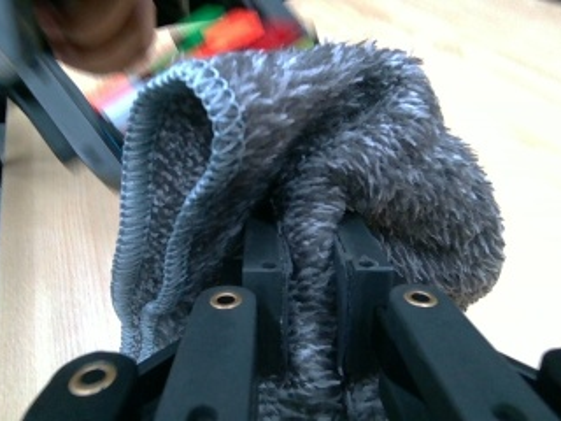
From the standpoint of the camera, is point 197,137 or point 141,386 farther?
point 197,137

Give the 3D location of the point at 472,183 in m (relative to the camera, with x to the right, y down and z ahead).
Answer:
(0.047, -0.007, 0.095)

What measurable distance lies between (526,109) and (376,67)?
0.911 ft

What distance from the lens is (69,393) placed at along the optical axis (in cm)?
5.3

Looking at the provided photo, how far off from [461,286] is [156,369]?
0.262ft

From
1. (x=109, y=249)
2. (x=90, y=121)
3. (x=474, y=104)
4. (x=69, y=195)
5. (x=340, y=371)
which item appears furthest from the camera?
(x=474, y=104)

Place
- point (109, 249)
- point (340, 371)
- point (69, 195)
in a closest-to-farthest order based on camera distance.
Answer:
point (340, 371), point (109, 249), point (69, 195)

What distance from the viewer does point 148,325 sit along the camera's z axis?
0.096 meters

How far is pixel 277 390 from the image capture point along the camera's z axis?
80mm

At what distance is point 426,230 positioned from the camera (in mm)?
96

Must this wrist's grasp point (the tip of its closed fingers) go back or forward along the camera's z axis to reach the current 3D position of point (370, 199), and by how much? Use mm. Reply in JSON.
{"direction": "back", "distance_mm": 21}

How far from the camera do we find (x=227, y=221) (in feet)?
0.291

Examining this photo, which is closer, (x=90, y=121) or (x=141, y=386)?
(x=141, y=386)

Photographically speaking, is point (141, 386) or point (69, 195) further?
point (69, 195)

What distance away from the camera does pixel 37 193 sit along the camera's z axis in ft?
0.869

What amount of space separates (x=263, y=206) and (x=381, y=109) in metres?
0.037

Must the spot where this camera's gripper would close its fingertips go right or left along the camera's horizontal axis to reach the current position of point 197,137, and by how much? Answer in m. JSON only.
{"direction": "left", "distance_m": 0.024}

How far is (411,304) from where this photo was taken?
0.069 metres

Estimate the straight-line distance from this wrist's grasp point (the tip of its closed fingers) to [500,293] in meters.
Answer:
0.140

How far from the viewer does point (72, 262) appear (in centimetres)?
22.2

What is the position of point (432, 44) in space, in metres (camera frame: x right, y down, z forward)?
(0.155, -0.170, 0.393)

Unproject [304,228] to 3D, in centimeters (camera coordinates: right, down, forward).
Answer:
(0.5, 0.4, 8.8)

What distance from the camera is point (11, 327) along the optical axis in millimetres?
194

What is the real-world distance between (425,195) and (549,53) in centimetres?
38.1

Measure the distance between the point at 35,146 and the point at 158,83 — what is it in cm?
28.7

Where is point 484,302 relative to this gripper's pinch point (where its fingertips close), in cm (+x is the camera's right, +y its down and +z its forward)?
(9.7, 4.0, 8.1)

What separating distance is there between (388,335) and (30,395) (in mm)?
180
